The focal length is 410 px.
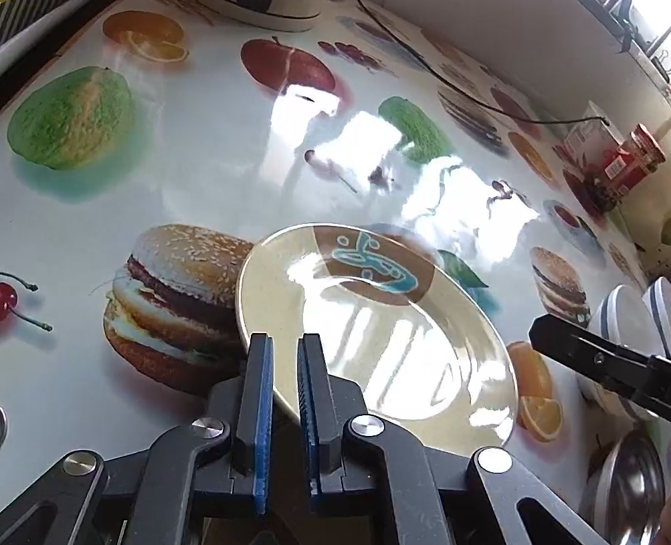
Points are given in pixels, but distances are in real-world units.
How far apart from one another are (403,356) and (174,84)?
0.715 feet

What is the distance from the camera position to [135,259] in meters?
0.173

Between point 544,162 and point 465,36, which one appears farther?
point 465,36

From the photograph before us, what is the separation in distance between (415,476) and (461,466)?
14 millimetres

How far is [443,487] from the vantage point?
7.1cm

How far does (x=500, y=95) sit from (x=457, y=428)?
1.734 feet

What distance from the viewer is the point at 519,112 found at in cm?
54.1

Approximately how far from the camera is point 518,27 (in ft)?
1.709

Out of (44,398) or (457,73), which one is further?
(457,73)

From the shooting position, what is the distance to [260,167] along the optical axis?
0.769 feet

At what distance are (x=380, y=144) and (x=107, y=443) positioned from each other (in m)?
0.269

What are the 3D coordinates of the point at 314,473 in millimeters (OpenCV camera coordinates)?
(-3, 40, 74)

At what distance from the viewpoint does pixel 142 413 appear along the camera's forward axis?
0.144 metres

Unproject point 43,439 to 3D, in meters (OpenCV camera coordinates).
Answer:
(-0.109, 0.068, 0.119)

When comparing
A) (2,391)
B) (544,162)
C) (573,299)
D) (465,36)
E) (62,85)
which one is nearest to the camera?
(2,391)

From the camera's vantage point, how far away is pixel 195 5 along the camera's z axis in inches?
11.77

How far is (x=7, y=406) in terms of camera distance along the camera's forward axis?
11.6cm

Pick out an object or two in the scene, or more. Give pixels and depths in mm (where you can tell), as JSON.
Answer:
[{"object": "cream plate", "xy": [384, 342], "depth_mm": 196}, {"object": "red jar", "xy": [638, 155]}]
